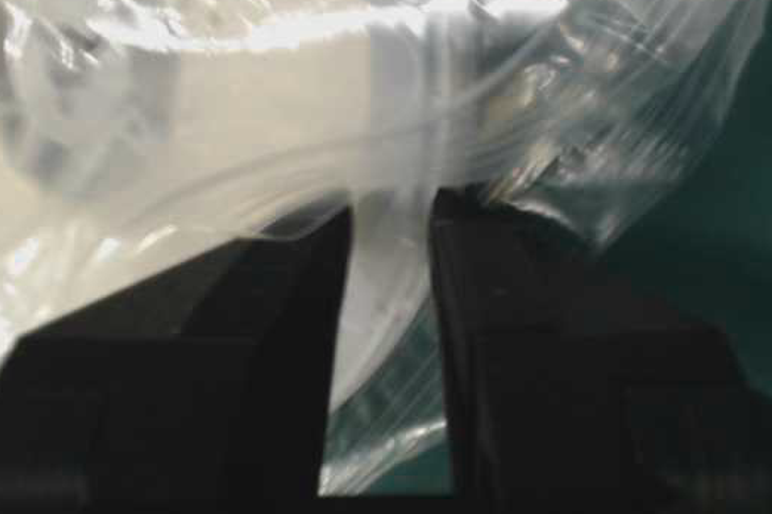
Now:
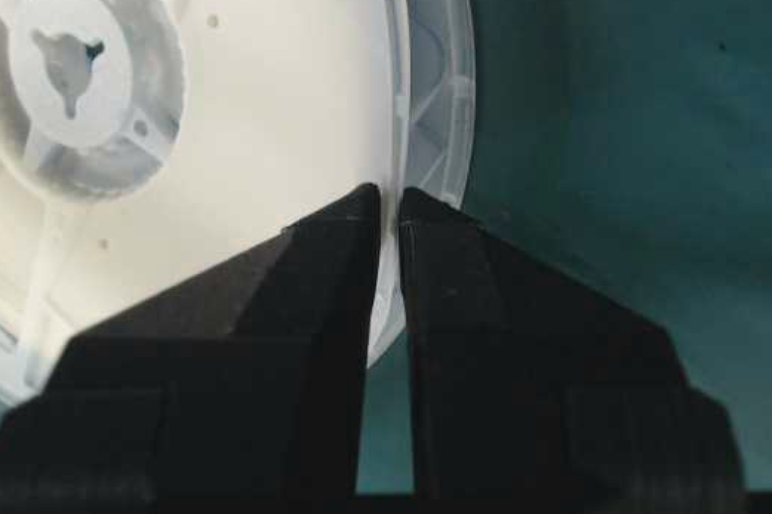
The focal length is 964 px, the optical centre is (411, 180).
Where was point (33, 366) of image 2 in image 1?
out of view
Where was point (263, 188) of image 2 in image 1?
out of view
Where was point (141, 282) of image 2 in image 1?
out of view
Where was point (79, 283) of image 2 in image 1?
out of view
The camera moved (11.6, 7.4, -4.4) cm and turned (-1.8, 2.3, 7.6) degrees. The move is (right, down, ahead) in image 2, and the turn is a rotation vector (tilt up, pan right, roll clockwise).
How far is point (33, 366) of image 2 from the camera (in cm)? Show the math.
Match in image 1: out of view, so can't triangulate
Estimated depth: about 21.7 cm
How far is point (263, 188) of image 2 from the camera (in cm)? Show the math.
Match in image 1: out of view, so can't triangulate
Estimated depth: about 19.4 cm
